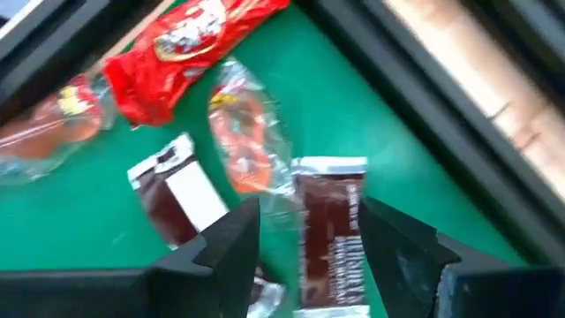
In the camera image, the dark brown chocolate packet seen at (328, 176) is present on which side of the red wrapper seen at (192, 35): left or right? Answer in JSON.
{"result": "right"}
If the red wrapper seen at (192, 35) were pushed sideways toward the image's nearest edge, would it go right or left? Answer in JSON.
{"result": "left"}
